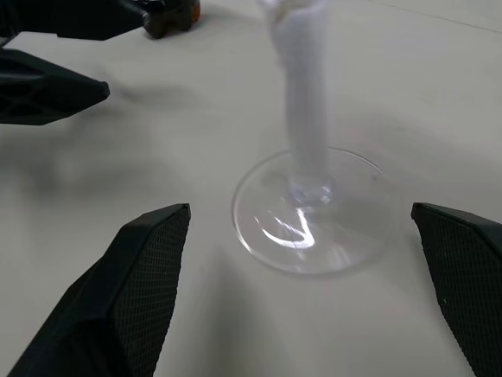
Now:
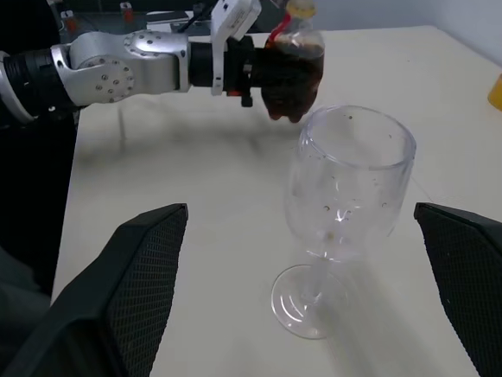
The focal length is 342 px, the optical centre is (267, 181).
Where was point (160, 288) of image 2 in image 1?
on the gripper
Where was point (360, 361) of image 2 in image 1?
hidden
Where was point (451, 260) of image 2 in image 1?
on the gripper
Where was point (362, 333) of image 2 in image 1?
hidden
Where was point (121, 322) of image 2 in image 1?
on the gripper
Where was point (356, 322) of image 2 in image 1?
hidden
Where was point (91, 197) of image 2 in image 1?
out of view
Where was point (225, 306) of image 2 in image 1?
hidden
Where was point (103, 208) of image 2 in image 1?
out of view
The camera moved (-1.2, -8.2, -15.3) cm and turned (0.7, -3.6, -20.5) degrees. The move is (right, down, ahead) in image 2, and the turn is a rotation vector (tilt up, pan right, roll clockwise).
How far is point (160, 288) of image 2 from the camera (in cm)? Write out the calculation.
Same point in image 1: it moves with the camera, so can't triangulate
Estimated depth ≈ 7.8 cm
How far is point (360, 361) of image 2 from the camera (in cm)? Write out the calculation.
Same point in image 1: hidden, so can't triangulate
Estimated depth ≈ 25.5 cm
